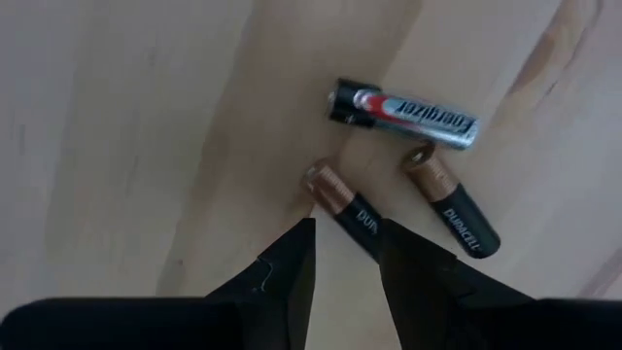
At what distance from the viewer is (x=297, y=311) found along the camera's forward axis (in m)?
0.067

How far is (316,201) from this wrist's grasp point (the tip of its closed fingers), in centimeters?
1.5

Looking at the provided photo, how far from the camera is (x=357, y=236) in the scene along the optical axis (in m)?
0.117

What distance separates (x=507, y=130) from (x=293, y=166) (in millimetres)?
79

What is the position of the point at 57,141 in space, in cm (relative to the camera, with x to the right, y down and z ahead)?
(-8.8, -1.2, 10.8)

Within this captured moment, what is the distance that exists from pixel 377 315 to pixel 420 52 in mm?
108

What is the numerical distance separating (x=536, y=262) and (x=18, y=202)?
0.206m

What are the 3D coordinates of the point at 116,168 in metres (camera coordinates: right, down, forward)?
(-0.070, -0.003, 0.112)

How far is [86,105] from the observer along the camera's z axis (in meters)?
0.105

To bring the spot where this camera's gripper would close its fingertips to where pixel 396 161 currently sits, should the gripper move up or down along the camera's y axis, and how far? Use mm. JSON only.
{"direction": "up", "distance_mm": 24}

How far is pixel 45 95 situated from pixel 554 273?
0.682 feet

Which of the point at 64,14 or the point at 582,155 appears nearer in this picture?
the point at 64,14

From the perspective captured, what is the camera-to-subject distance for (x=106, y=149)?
110 mm

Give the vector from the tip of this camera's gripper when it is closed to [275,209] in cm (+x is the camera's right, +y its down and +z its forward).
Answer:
(-2.5, -0.6, 1.1)

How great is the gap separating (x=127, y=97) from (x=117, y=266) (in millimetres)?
67

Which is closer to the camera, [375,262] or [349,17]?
[349,17]

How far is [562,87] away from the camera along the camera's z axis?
11.0 centimetres

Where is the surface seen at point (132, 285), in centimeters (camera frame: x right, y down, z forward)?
(-7.4, 4.4, 12.8)

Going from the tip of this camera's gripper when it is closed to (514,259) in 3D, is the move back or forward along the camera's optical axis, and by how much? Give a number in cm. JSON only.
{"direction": "forward", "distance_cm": 2.3}

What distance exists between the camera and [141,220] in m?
0.119

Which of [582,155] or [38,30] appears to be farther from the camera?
[582,155]

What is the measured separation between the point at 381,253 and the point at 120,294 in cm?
10.8

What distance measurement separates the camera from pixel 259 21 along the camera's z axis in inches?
3.91

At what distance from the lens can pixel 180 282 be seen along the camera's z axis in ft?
0.420

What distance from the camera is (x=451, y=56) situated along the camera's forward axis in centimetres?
10.5
